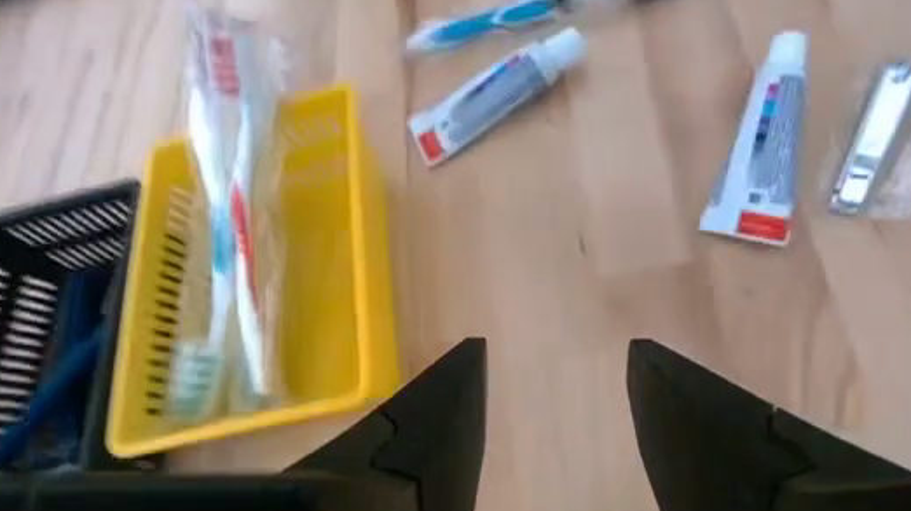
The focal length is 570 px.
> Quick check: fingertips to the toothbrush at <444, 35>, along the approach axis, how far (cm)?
26.3 centimetres
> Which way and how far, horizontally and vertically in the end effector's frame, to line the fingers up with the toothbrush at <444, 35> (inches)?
Left by 1.9 inches, up by 2.9 inches
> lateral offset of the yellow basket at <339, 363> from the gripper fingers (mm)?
Left by 92 millimetres
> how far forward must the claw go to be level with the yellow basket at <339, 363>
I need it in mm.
143 millimetres
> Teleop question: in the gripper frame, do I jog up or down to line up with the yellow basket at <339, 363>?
Down
